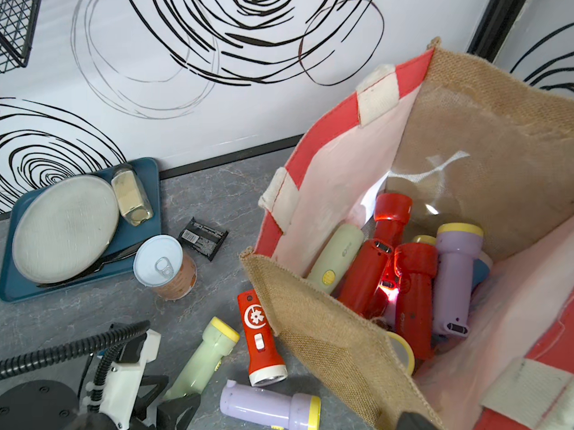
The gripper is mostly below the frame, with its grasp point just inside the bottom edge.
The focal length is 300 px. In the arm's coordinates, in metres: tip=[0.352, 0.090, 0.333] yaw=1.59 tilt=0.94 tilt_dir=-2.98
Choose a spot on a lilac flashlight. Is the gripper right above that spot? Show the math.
Lilac flashlight: at (255, 405)
Where the gripper would land: (298, 422)
Gap right in the picture ≈ -0.050 m
Gap up in the picture ≈ 0.017 m
Picture right, in the arm's axes = (cos(yaw), sin(yaw)) = (cos(1.59), sin(1.59)) = (-0.019, 1.000)
Picture up, in the arm's axes = (-sin(yaw), cos(yaw)) = (-1.000, -0.019)
Move = gap right × picture right + gap up × picture up = -0.050 × (-0.019, 1.000) + 0.017 × (-1.000, -0.019) = (-0.016, -0.050) m
New position = tip + move = (0.352, 0.090) + (-0.016, -0.050) = (0.336, 0.040) m
Distance to move = √((-0.016)² + (-0.050)²) = 0.052 m
Lined up (within 0.02 m)? 0.052 ≥ 0.02, so no
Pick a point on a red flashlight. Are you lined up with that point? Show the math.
Red flashlight: at (361, 282)
Where the gripper would land: (298, 422)
Gap right in the picture ≈ 0.084 m
Gap up in the picture ≈ 0.137 m
Picture right, in the arm's axes = (cos(yaw), sin(yaw)) = (cos(1.59), sin(1.59)) = (-0.019, 1.000)
Picture up, in the arm's axes = (-sin(yaw), cos(yaw)) = (-1.000, -0.019)
Move = gap right × picture right + gap up × picture up = 0.084 × (-0.019, 1.000) + 0.137 × (-1.000, -0.019) = (-0.139, 0.081) m
New position = tip + move = (0.352, 0.090) + (-0.139, 0.081) = (0.213, 0.171) m
Distance to move = √((-0.139)² + 0.081²) = 0.161 m
Lined up (within 0.02 m)? 0.161 ≥ 0.02, so no
